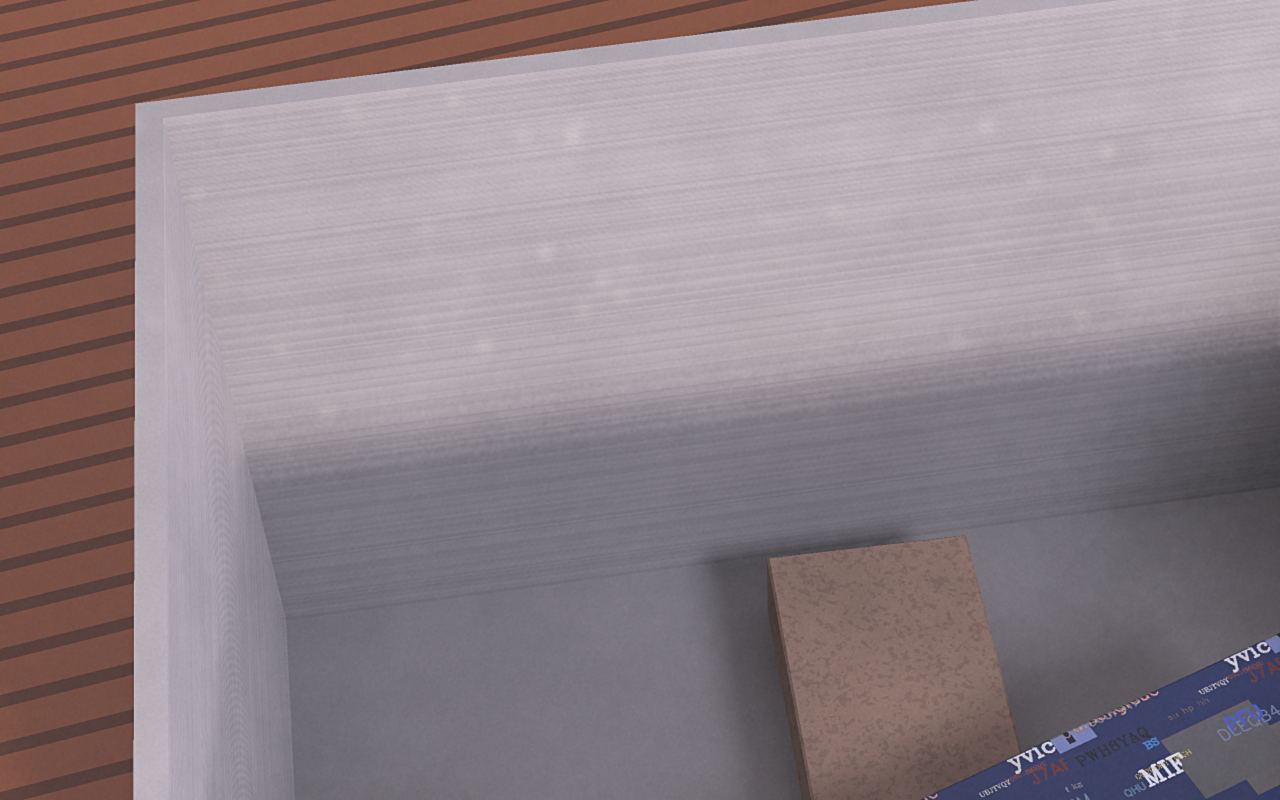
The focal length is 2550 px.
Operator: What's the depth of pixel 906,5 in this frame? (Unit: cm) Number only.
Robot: 103.6
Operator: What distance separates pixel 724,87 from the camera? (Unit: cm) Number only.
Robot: 69.1
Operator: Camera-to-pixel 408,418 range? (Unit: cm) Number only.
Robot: 77.0
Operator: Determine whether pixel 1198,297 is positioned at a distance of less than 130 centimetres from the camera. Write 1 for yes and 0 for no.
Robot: 1
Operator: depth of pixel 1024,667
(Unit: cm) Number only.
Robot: 80.6
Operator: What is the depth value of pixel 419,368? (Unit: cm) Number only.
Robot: 75.5
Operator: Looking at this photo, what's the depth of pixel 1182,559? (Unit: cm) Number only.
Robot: 83.2
